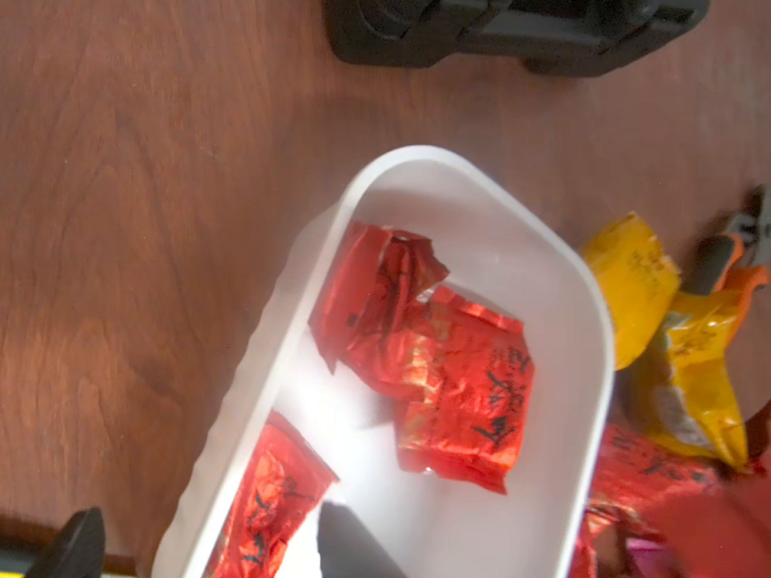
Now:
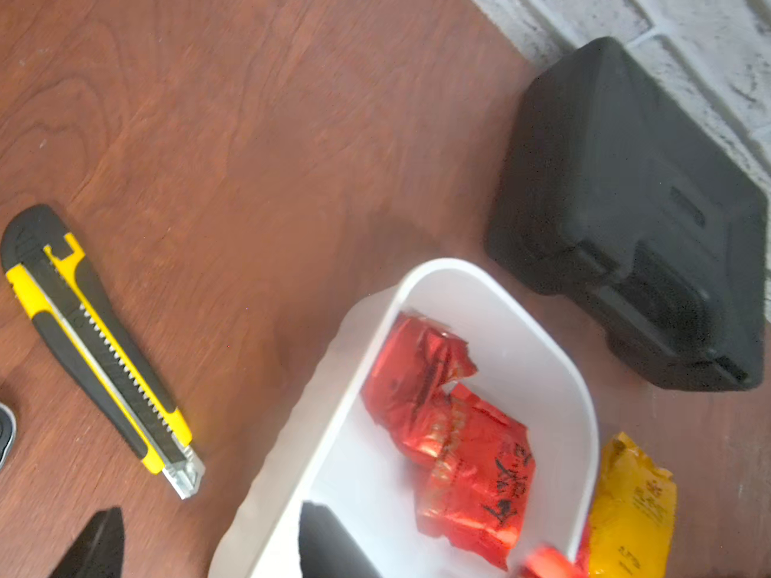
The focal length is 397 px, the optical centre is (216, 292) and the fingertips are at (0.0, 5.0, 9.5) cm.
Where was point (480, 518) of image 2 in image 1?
[472, 442]
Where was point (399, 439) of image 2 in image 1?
[372, 377]
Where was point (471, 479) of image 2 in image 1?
[459, 399]
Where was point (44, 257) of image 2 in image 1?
out of view
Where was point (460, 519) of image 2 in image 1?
[449, 447]
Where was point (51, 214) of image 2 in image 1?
out of view
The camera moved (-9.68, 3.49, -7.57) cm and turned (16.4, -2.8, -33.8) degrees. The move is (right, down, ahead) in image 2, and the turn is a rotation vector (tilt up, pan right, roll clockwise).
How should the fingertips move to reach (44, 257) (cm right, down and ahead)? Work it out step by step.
Match in image 1: out of view, so can't triangulate
Depth ~ 20.2 cm
Right of the camera = (x - centre x) * depth / focal length = (44 - 216) * 20.2 / 397 = -8.8 cm
Down from the camera = (y - centre y) * depth / focal length = (257 - 292) * 20.2 / 397 = -1.8 cm
From the fingertips = (right, down, depth) - fingertips = (-8.8, -1.8, 20.2) - (0.0, 5.0, 9.5) = (-8.8, -6.8, 10.7) cm
Between the fingers? no
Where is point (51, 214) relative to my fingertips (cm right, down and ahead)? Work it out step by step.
Match in image 1: out of view, so can't triangulate
Depth ~ 20.9 cm
Right of the camera ~ -8.7 cm
Down from the camera ~ -3.9 cm
From the fingertips = (right, down, depth) - fingertips = (-8.7, -3.9, 20.9) - (0.0, 5.0, 9.5) = (-8.7, -8.9, 11.4) cm
Between the fingers? no
